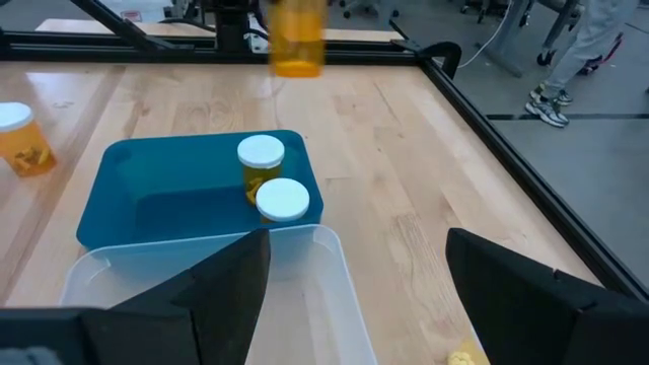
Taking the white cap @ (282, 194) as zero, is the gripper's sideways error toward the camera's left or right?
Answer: right
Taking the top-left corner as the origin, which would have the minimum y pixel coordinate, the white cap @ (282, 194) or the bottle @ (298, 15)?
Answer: the bottle
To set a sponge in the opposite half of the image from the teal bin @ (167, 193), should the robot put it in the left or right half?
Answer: right
